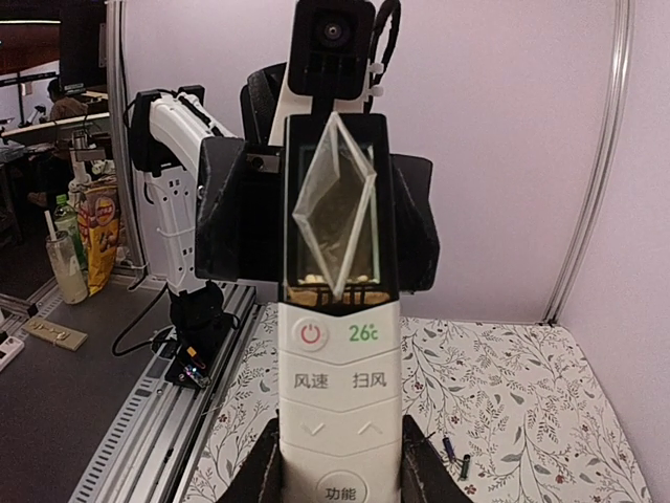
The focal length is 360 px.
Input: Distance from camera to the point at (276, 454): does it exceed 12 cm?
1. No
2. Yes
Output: 1. No
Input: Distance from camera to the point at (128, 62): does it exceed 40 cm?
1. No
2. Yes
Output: 2. Yes
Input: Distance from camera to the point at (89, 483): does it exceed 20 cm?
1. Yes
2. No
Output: 1. Yes
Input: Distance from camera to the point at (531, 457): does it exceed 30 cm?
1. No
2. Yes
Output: 2. Yes
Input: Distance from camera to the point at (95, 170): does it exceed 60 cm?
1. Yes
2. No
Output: 1. Yes
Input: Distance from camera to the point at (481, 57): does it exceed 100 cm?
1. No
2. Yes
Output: 1. No
